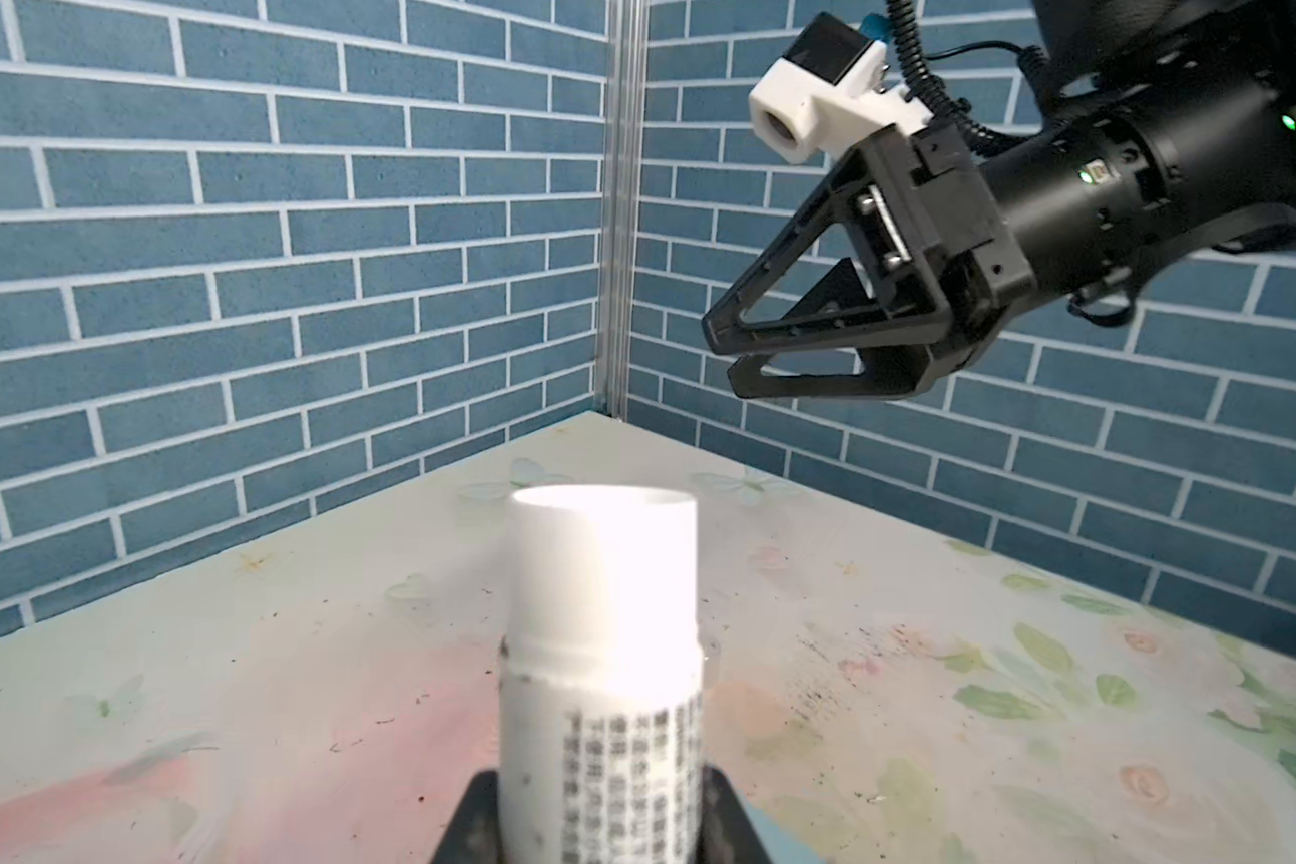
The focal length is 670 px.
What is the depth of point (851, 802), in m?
0.366
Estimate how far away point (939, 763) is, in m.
0.391
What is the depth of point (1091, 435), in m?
0.591
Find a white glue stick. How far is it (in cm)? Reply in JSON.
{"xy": [601, 664], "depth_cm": 7.4}
